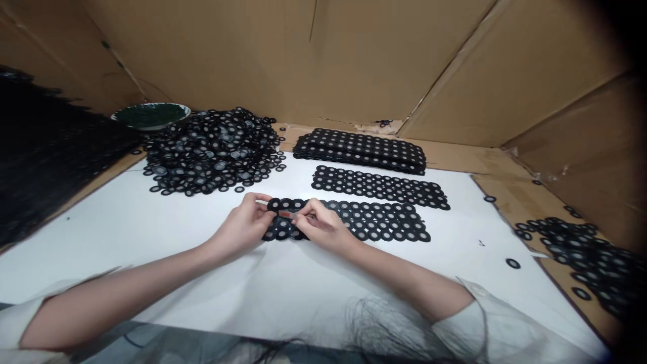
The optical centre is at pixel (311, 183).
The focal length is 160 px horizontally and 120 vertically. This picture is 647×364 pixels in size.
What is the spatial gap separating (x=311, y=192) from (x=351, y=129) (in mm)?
336

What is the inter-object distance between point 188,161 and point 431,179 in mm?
547

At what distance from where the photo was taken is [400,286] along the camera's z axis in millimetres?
192

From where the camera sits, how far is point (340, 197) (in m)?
0.330

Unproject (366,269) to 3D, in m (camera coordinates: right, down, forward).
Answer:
(0.071, 0.148, 0.207)

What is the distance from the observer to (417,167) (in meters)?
0.390

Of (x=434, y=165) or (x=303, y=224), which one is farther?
(x=434, y=165)

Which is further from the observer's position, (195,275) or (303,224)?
(303,224)

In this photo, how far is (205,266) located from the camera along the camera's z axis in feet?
0.568

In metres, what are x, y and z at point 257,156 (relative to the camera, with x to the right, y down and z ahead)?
(-0.127, -0.083, 0.376)

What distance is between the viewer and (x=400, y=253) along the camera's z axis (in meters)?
0.259

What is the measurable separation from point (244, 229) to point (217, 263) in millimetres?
52

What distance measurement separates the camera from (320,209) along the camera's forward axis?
0.778ft

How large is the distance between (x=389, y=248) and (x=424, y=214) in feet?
0.421

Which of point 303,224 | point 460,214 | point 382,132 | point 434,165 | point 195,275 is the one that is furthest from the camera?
point 382,132

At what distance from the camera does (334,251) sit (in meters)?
0.218

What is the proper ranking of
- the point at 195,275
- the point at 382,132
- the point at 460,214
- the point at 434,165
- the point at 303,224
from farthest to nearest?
the point at 382,132 > the point at 434,165 > the point at 460,214 > the point at 303,224 > the point at 195,275

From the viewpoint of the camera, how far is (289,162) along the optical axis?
15.61 inches

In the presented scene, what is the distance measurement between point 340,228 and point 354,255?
45 mm

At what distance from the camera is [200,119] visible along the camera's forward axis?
1.203ft

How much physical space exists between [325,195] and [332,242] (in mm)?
135

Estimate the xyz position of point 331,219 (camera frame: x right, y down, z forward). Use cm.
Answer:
(2.9, 6.8, 22.9)

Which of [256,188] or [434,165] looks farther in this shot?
[434,165]
